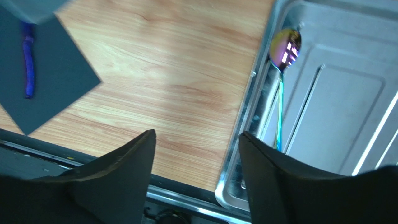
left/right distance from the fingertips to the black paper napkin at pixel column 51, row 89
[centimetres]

24.8 centimetres left.

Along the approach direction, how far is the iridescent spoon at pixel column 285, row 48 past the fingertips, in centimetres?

~14.4 centimetres.

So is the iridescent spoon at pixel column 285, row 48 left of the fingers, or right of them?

Right.

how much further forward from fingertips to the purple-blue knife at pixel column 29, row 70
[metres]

~0.185 metres.

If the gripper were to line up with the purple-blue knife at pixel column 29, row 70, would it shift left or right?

Left.

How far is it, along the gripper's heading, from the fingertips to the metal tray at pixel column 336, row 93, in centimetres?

~11.3 centimetres.

